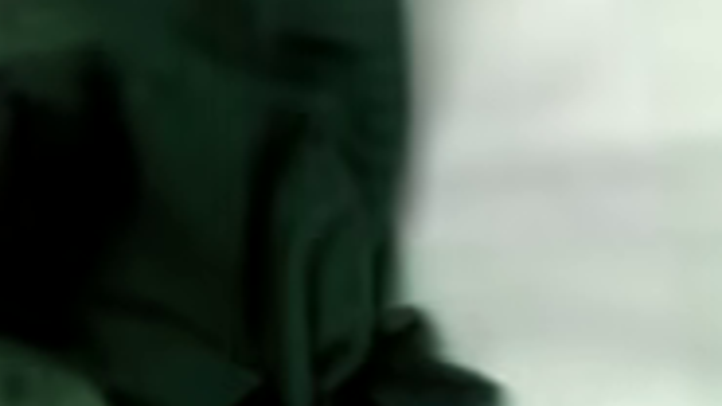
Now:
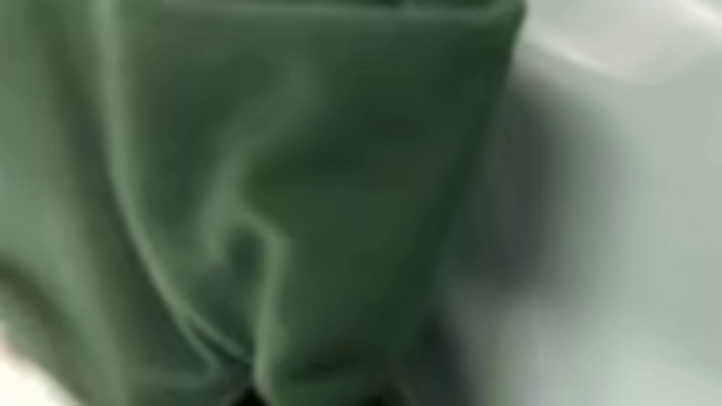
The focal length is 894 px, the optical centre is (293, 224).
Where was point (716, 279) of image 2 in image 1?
out of view
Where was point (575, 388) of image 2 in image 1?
out of view
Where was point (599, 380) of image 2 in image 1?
out of view
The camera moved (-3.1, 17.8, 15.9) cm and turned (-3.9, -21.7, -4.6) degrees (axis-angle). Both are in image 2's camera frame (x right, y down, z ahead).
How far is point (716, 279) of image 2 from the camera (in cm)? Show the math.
In image 1: out of view, so can't triangulate
Estimated depth ≈ 15.6 cm
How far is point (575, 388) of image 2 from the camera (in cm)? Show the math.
In image 1: out of view, so can't triangulate
Estimated depth ≈ 19.0 cm
